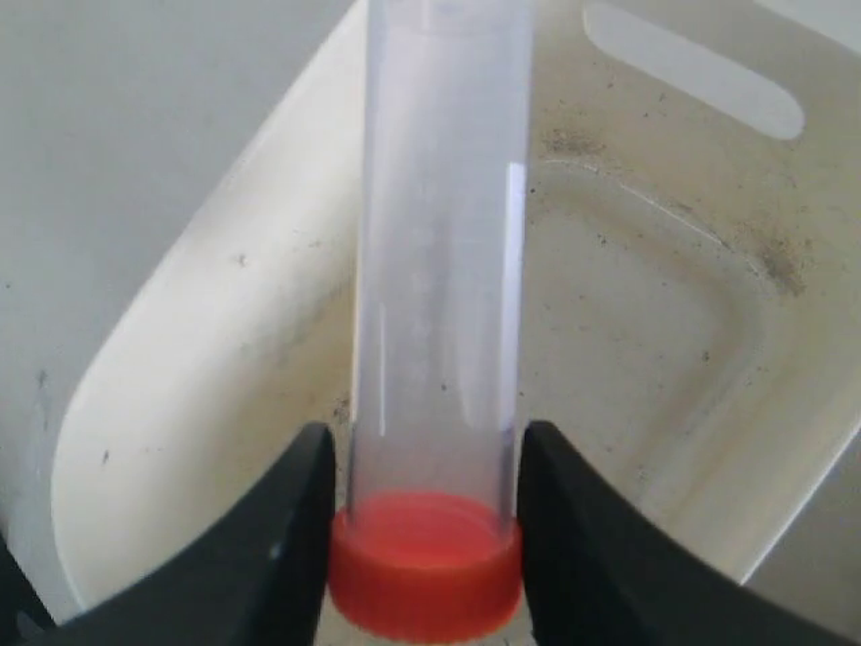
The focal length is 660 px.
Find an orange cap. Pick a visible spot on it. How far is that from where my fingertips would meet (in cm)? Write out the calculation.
Where the fingertips would meet: pixel (425, 471), depth: about 12.0 cm
Orange cap: pixel (428, 567), depth: about 9.8 cm
Ahead = object depth - fingertip depth = 9.8 - 12.0 = -2.2 cm
Right of the fingertips: about 0.1 cm
Down from the fingertips: about 0.8 cm
Distance = sqrt(ahead^2 + right^2 + down^2) = sqrt((-2.2)^2 + 0.1^2 + 0.8^2) = 2.3 cm
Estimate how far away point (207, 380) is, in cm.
24.5
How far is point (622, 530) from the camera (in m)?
0.08
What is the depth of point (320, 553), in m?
0.10
